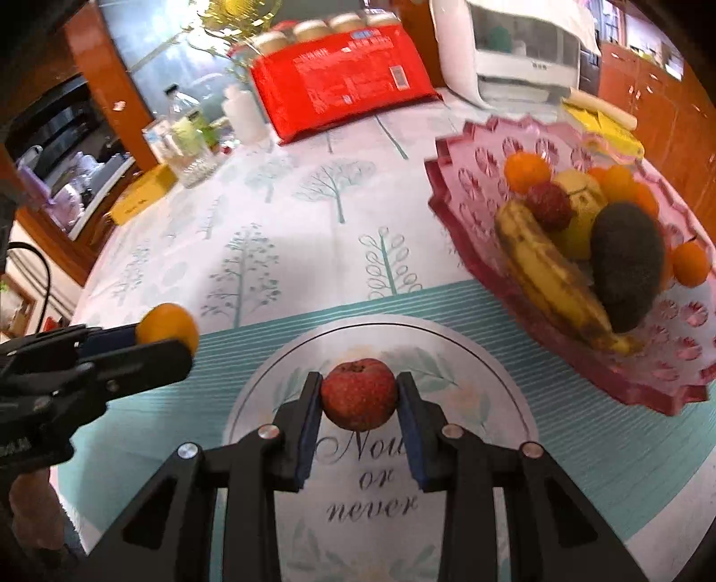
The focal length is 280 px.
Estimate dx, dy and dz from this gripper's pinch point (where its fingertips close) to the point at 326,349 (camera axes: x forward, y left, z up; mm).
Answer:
(52, 23, 8)

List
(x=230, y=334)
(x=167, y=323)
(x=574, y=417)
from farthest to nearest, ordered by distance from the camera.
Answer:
(x=230, y=334) → (x=574, y=417) → (x=167, y=323)

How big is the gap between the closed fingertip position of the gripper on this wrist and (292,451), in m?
0.061

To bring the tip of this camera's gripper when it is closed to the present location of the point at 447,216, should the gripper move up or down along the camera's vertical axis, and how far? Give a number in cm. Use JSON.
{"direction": "up", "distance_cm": 8.3}

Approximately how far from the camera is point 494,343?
159 millimetres

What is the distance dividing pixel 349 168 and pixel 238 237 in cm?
15.0

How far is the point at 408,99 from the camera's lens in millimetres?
381

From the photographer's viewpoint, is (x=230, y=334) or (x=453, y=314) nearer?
(x=453, y=314)

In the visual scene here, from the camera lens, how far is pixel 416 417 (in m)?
0.087

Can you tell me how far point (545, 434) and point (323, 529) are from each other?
143 millimetres

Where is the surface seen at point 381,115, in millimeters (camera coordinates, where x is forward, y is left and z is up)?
(371, -38, 319)

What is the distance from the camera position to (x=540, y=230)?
12.5cm

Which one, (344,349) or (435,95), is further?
(435,95)

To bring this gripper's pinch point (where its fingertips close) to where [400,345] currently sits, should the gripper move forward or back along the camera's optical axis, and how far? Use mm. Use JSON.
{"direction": "forward", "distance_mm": 43}

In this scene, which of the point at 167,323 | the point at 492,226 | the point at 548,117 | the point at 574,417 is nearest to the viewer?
the point at 167,323

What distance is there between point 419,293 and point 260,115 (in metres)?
0.475

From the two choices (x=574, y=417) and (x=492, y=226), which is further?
(x=492, y=226)

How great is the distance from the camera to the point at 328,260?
222 mm

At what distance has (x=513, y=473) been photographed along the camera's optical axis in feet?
0.198

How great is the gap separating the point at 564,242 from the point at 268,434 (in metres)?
0.206

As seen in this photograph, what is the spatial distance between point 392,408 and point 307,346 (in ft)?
0.313

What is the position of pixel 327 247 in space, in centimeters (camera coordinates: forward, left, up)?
(22.9, 2.7, 5.2)

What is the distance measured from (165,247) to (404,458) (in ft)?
1.239

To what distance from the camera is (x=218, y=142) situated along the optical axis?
0.442 meters

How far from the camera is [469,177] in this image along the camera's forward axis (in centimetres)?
17.5

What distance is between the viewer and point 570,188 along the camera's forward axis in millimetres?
136

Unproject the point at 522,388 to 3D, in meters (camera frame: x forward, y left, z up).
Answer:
(0.140, -0.100, -0.049)
